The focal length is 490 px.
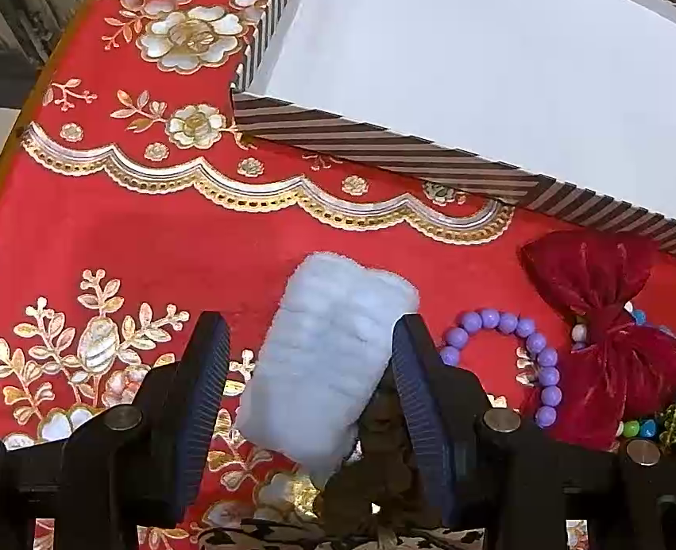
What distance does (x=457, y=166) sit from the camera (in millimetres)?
213

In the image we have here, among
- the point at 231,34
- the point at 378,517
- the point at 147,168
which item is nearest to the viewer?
the point at 378,517

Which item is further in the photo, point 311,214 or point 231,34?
point 231,34

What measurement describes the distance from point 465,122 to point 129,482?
23.7 cm

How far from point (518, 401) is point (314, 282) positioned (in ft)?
0.368

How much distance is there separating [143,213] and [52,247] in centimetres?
5.0

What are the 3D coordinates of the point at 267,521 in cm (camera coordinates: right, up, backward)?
(-2.7, -10.2, -18.2)

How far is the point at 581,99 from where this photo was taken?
26.3cm

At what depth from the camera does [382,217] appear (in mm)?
232

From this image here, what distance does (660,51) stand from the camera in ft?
0.948

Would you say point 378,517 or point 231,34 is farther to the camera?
point 231,34

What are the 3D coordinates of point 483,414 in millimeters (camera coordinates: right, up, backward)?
(26, -26, -83)

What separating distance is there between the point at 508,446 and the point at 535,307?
16.5 centimetres

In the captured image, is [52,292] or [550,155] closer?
[52,292]

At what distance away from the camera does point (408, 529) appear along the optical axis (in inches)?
6.91

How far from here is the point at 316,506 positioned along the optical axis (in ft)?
0.636

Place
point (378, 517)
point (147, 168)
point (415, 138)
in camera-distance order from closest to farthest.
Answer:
point (378, 517), point (415, 138), point (147, 168)

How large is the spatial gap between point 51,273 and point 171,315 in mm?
66

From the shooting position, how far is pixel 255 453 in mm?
199

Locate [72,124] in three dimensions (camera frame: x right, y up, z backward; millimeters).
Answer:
(-141, 77, -224)

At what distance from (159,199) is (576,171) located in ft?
0.734

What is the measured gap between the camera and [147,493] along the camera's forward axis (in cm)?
6.9

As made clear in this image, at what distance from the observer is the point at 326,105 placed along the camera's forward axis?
246mm
